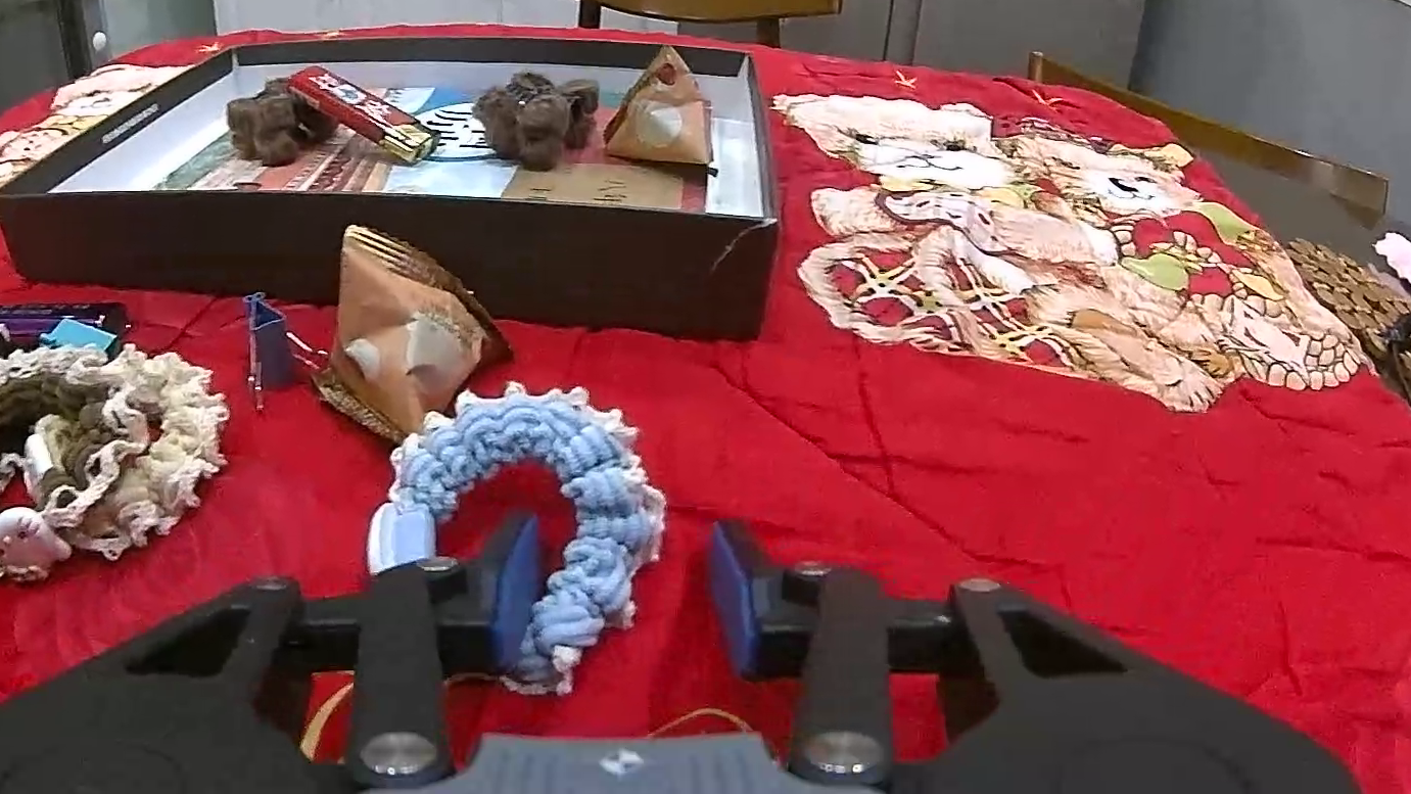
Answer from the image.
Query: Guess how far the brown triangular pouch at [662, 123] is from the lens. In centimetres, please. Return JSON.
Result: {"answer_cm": 31.2}
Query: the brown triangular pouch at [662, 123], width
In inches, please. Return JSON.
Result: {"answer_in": 1.5}
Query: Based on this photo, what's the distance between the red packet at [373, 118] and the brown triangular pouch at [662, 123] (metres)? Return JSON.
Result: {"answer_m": 0.134}
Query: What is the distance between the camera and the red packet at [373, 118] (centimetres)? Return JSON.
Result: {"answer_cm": 32.9}
